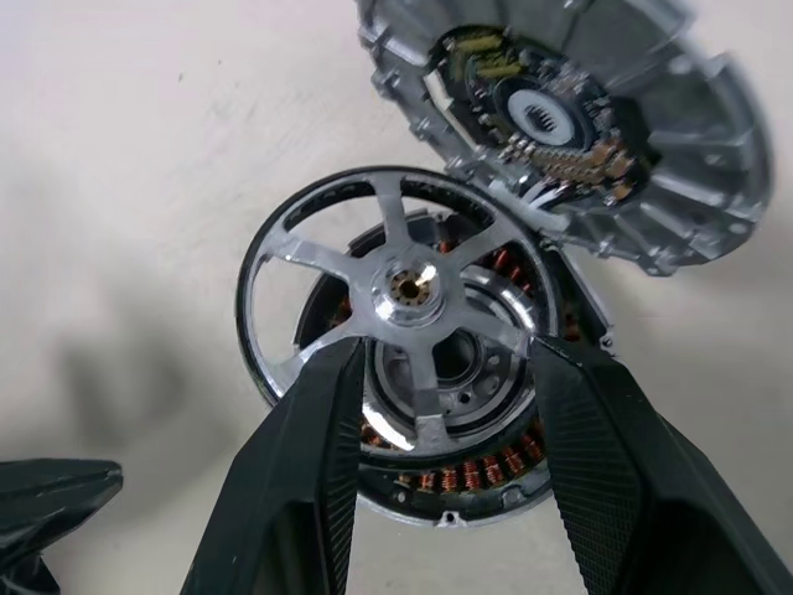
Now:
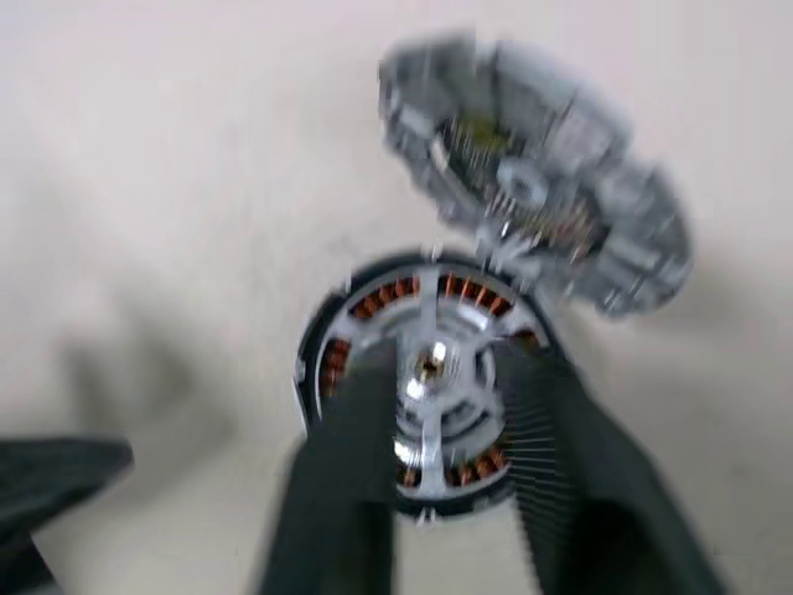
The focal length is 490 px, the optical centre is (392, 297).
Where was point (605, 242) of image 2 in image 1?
[651, 179]
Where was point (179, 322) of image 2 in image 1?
[174, 317]
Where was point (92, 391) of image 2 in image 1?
[90, 397]
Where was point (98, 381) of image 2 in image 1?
[96, 386]
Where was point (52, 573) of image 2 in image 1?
[60, 593]
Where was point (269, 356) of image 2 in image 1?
[271, 347]
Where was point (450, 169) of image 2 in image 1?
[454, 111]
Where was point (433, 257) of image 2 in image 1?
[443, 218]
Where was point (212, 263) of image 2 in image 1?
[206, 250]
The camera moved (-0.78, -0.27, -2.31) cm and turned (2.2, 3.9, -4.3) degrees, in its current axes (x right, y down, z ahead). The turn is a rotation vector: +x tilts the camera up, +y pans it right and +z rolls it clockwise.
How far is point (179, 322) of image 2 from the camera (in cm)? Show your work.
Match in image 1: (174, 317)
Lens distortion: small
Without the rotation = (174, 317) rotated by (-2.2, -3.9, 4.3) degrees = (131, 319)
Disparity in x = 131 - 179 = -48 px
Pixels from centre = 131 - 392 = -261 px
Depth = (focal length · move right - pixels from centre · move ahead) / disparity = (490 · (-0.78) - (-261) · (-2.31)) / (-48) = (-382.2 - 602.91) / (-48) = -985.11 / (-48) = 20.5 cm
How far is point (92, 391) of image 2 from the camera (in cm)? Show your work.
Match in image 1: (90, 397)
Lens distortion: small
Without the rotation = (90, 397) rotated by (-2.2, -3.9, 4.3) degrees = (31, 396)
Disparity in x = 31 - 92 = -61 px
Pixels from centre = 31 - 392 = -361 px
Depth = (focal length · move right - pixels from centre · move ahead) / disparity = (490 · (-0.78) - (-361) · (-2.31)) / (-61) = (-382.2 - 833.91) / (-61) = -1216.11 / (-61) = 19.9 cm
